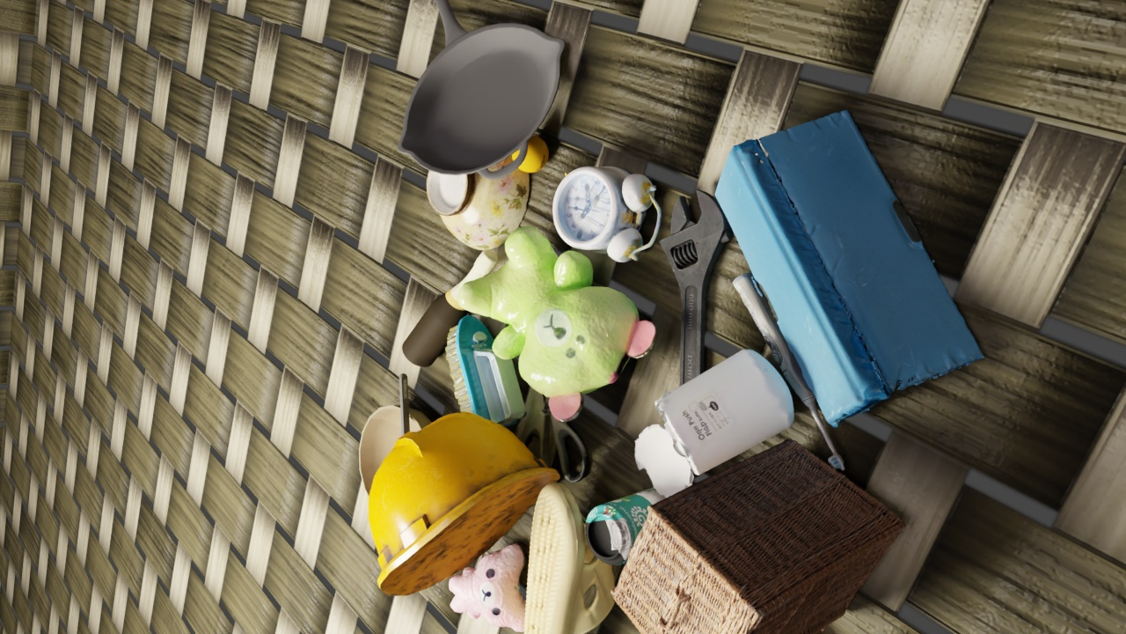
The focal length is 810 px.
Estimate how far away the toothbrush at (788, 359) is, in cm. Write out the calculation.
Opposite edges: (740, 276), (844, 468)
Physical size across the view ≈ 18.7 cm
Apparent size = √((844 − 740)² + (468 − 276)²) = 218 px
Depth = focal length × physical size ÷ apparent size = 810 × 18.7 ÷ 218 = 69.5 cm
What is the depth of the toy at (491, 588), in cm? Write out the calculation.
Opposite edges: (487, 552), (487, 633)
Physical size across the view ≈ 9.4 cm
Apparent size = 633 − 552 = 81 px
Depth = focal length × physical size ÷ apparent size = 810 × 9.4 ÷ 81 = 94.0 cm
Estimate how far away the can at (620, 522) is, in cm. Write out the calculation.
Opposite edges: (653, 488), (607, 563)
Physical size across the view ≈ 8.2 cm
Apparent size = √((653 − 607)² + (563 − 488)²) = 88 px
Depth = focal length × physical size ÷ apparent size = 810 × 8.2 ÷ 88 = 75.5 cm
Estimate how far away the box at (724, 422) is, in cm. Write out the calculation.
Opposite edges: (636, 462), (783, 377)
Physical size across the view ≈ 15.1 cm
Apparent size = √((783 − 636)² + (462 − 377)²) = 170 px
Depth = focal length × physical size ÷ apparent size = 810 × 15.1 ÷ 170 = 71.9 cm
